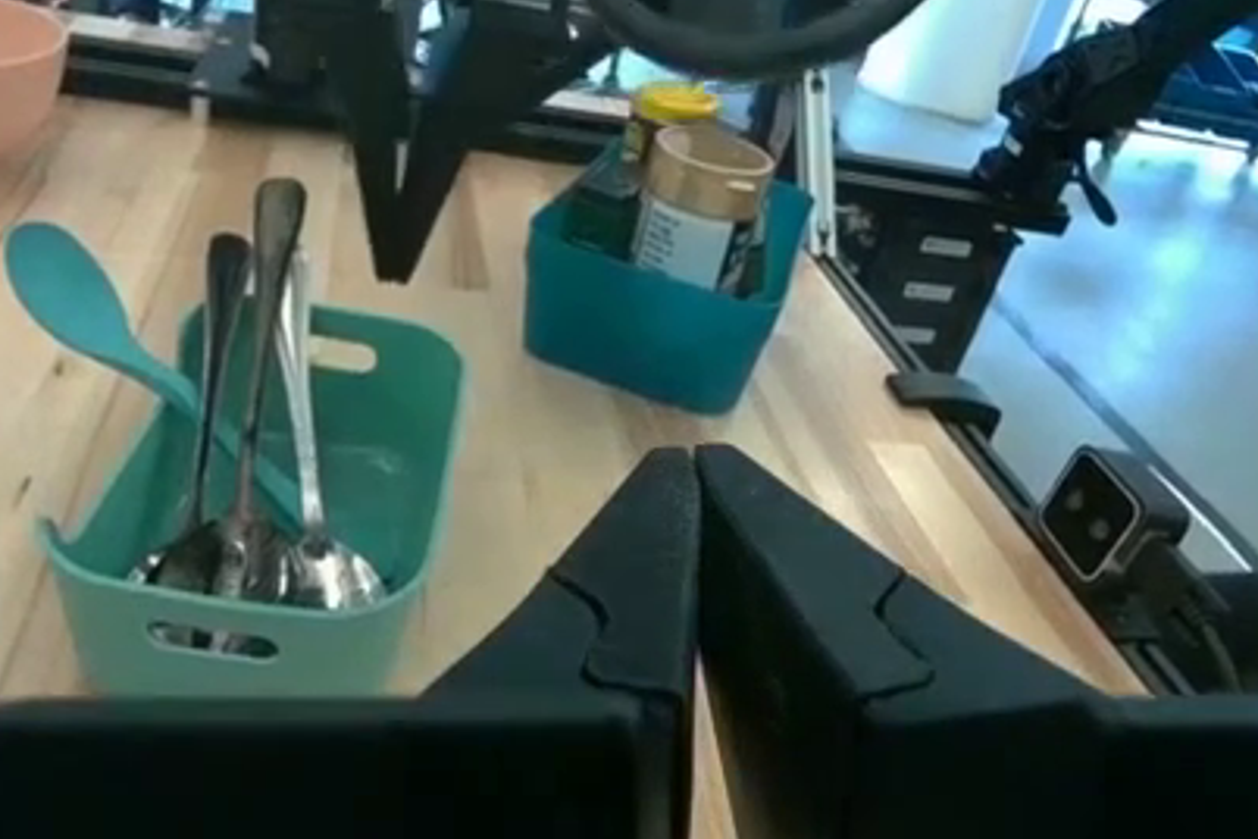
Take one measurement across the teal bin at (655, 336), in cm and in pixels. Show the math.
Actual span ≈ 11.9 cm
Edge pixels: (530, 239), (780, 309)
Span in pixels = sqrt((780 - 530)^2 + (309 - 239)^2) = 260 px
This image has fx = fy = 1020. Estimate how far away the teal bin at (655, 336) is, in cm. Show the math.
Distance from the camera = focal length * actual span / span in pixels = 1020 * 11.9 / 260 = 46.7 cm
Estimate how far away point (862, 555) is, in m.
0.078
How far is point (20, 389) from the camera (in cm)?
40.0
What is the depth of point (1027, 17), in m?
3.675
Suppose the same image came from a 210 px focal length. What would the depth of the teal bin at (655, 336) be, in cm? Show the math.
Distance from the camera = focal length * actual span / span in pixels = 210 * 11.9 / 260 = 9.6 cm
